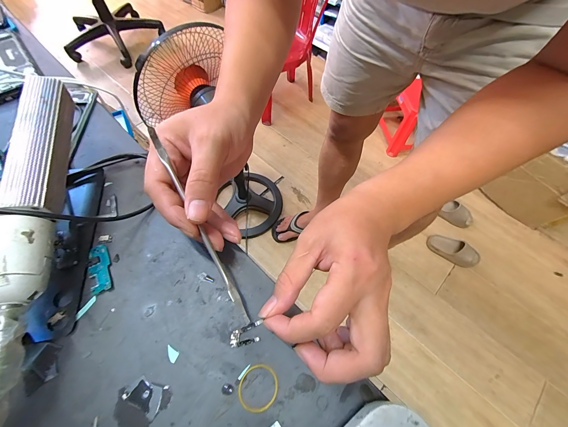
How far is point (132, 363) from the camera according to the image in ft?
0.64

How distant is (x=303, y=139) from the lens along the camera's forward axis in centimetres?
134.7

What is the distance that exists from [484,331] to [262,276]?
3.508 ft

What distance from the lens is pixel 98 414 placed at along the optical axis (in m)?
0.18

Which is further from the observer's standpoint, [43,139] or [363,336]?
[43,139]

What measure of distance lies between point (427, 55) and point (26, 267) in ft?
1.90

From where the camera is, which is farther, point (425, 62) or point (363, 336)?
point (425, 62)

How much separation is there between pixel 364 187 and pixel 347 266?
9.6cm

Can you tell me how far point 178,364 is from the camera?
195 millimetres

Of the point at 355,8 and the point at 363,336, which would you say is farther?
the point at 355,8

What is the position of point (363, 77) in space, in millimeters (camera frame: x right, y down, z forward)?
(169, -288, 557)

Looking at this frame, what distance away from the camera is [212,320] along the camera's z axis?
0.21 m

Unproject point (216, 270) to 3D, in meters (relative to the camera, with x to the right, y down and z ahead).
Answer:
(-0.059, 0.050, 0.231)

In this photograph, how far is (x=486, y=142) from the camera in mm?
239

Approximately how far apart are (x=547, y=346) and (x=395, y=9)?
1.17 meters

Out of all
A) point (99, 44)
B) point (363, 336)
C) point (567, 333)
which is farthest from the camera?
point (99, 44)

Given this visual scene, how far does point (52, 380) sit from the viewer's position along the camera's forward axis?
18.8 cm

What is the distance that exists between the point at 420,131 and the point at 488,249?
860 millimetres

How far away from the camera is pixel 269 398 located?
18.7 centimetres

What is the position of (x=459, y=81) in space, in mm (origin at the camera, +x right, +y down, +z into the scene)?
(298, -224, 446)

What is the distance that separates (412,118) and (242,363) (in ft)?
4.01

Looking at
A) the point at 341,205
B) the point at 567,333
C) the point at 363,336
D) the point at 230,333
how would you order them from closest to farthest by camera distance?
the point at 363,336, the point at 230,333, the point at 341,205, the point at 567,333

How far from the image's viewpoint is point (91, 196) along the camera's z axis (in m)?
0.26
